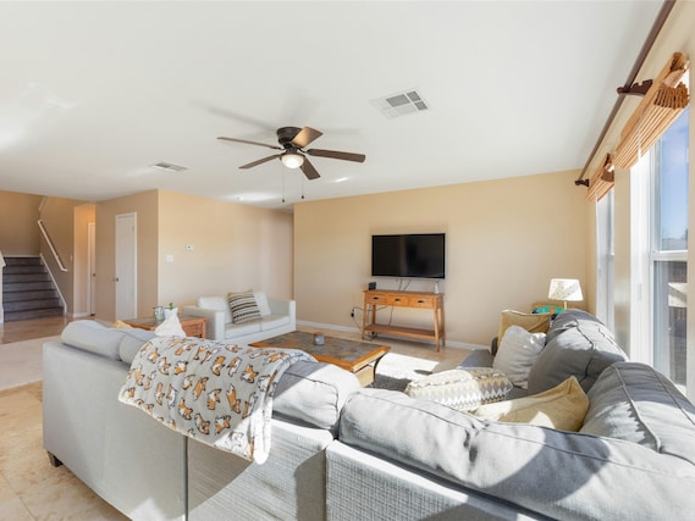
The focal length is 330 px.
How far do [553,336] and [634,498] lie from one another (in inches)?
60.8

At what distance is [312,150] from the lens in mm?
2735

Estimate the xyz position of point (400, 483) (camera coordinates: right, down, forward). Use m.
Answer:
(0.13, 0.56, 0.82)

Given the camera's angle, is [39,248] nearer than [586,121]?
No

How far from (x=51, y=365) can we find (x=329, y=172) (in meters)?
3.27

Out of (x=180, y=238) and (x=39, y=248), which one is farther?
(x=39, y=248)

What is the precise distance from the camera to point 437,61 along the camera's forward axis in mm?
1882

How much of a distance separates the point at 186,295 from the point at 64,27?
4.50 m

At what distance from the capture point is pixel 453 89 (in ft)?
7.14

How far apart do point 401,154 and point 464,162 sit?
82 cm

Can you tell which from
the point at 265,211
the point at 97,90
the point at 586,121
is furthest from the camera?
the point at 265,211

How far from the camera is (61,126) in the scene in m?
2.66

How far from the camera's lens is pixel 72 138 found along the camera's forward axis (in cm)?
293

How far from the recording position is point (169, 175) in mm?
4295

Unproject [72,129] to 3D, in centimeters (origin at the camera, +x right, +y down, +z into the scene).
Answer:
(-233, -111, 274)

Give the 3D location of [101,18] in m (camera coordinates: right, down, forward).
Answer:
(-1.16, -1.14, 1.53)

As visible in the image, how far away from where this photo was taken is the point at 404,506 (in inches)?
32.0

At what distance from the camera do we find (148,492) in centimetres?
136

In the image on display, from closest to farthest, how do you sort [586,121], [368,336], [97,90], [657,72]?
[657,72] < [97,90] < [586,121] < [368,336]

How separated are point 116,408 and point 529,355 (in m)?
2.28

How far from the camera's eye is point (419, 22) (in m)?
1.58

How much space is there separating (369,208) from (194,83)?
3.70 meters

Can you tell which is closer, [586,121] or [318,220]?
[586,121]
